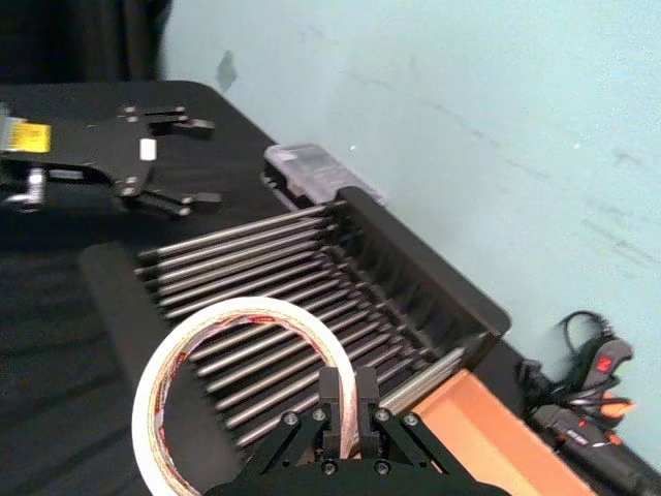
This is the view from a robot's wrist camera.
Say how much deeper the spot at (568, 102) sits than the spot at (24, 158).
5 centimetres
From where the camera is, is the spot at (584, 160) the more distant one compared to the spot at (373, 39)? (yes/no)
No
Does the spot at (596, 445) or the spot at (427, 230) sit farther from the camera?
The spot at (427, 230)
